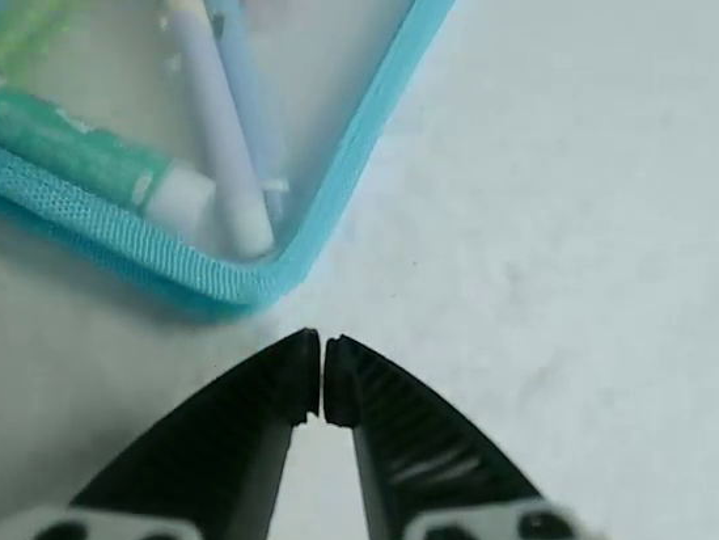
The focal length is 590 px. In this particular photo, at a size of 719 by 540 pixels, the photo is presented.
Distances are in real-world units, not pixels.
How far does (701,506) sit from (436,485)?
0.519 feet

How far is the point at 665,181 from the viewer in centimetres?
24.3

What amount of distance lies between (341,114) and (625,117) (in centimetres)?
12.3

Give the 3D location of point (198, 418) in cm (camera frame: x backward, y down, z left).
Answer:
(-10.6, 2.7, 2.9)

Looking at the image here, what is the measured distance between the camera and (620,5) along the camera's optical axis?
0.277 meters

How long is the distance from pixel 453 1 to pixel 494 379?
0.156 meters

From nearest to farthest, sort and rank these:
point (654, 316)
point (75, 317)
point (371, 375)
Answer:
point (371, 375) → point (75, 317) → point (654, 316)

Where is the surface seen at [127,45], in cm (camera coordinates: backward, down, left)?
(-19.8, -7.6, 7.8)

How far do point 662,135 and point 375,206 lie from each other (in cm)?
13.6

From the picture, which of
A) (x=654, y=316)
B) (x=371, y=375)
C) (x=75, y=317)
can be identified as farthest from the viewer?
(x=654, y=316)

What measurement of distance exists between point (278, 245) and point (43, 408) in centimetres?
7.9

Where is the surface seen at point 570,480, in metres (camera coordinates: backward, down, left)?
(-0.190, 0.067, -0.067)

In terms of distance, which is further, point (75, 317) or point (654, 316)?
point (654, 316)

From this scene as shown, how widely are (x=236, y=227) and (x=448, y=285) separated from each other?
0.074m

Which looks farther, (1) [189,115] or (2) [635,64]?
(2) [635,64]

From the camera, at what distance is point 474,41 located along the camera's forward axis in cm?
24.0

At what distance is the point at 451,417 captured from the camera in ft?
0.349

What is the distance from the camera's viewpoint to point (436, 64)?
23.0 centimetres

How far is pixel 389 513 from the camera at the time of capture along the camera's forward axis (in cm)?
8.3

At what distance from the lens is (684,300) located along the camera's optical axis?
22.8 centimetres

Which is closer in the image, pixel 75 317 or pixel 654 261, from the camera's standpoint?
pixel 75 317

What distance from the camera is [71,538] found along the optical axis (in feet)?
0.246

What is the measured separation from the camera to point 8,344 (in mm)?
157
